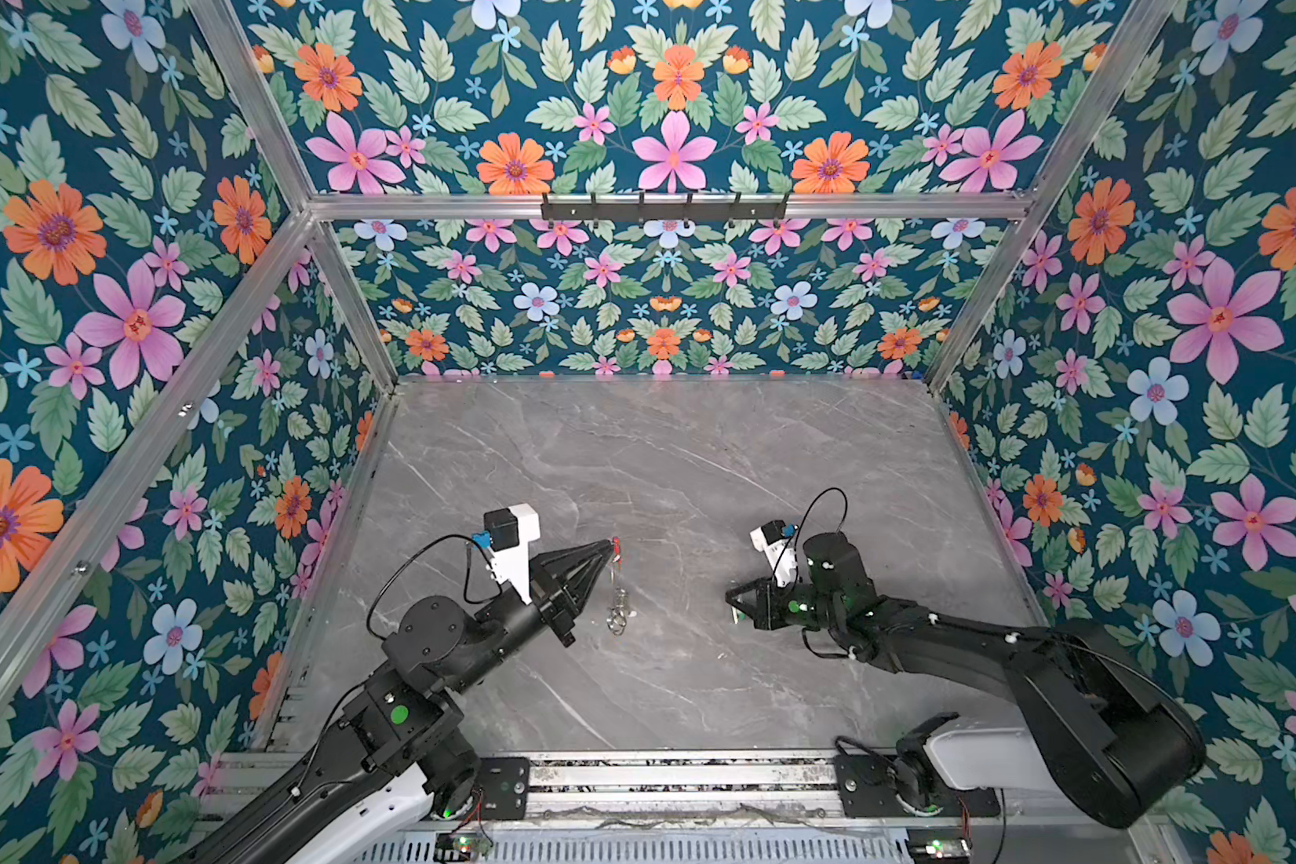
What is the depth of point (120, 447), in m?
0.63
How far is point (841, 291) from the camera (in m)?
1.11
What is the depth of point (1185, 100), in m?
0.71
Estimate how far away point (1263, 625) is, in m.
0.63
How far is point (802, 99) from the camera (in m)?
0.83
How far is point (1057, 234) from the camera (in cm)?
91.8
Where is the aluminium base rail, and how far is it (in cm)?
(589, 814), 73.7 cm
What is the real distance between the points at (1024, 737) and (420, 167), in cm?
106.3
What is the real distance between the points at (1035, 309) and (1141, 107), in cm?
30.6
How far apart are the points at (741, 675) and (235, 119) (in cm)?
107.7
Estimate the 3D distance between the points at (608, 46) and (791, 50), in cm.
25.0
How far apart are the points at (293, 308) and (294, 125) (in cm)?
27.5
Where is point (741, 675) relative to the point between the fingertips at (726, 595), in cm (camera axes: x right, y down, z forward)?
1.8, 11.2, -2.4
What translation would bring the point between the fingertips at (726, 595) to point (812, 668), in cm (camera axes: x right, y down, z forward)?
12.5, 10.4, -1.9
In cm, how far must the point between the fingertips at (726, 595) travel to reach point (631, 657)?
17.2
